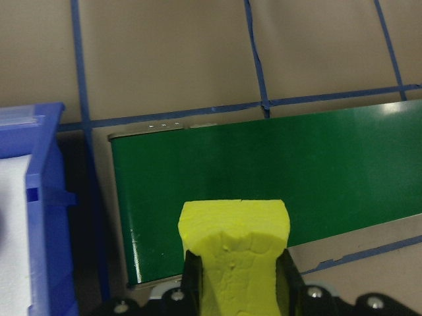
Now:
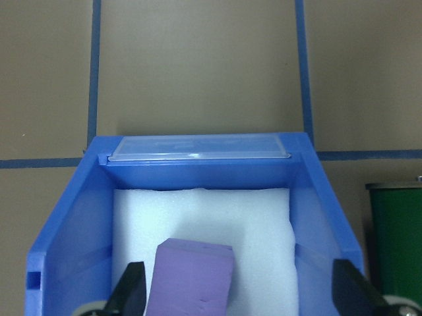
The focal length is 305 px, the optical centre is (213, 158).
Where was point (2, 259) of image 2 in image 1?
out of view
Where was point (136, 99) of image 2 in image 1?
out of view
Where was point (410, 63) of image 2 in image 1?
[167, 44]
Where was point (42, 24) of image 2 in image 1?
out of view
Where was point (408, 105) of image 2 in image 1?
[166, 77]
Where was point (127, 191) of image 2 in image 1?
out of view
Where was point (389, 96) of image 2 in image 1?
[151, 71]
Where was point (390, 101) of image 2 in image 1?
[152, 75]
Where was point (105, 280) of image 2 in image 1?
out of view
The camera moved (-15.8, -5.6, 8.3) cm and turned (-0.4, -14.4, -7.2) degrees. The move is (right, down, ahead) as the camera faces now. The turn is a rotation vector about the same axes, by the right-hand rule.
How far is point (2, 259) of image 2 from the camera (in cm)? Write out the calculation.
In image 1: out of view, so can't triangulate
Depth ≈ 32.3 cm
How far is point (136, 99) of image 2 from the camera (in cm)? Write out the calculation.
In image 1: out of view, so can't triangulate
Depth ≈ 34.5 cm
